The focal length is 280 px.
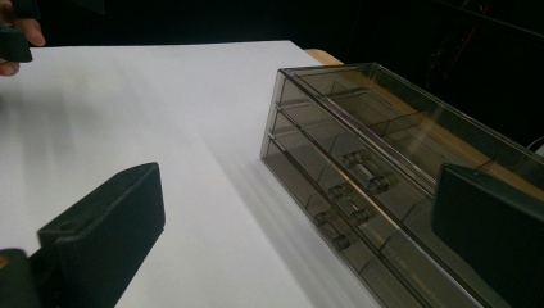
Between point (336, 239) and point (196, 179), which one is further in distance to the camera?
point (196, 179)

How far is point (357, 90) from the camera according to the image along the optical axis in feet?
1.010

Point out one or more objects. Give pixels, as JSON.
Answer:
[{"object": "small clear bar handle", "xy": [366, 172]}]

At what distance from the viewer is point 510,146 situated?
219 millimetres

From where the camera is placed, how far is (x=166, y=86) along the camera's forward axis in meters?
0.386

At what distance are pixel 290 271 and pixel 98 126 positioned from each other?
25.1 cm

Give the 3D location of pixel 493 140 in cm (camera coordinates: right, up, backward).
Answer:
(18.3, 1.2, -22.7)

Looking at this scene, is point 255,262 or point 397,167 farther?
point 255,262

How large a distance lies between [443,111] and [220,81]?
303mm

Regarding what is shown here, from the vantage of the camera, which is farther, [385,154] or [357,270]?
[357,270]

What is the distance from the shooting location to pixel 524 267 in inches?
2.48

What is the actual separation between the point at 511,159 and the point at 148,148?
0.326 metres

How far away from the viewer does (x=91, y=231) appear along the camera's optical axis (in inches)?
2.19

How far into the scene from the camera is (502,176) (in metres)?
0.226

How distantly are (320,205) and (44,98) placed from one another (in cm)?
33.2

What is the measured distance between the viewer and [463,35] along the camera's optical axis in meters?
1.604

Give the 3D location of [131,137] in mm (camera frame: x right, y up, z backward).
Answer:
(-149, 18, -297)

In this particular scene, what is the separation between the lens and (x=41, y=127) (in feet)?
0.929
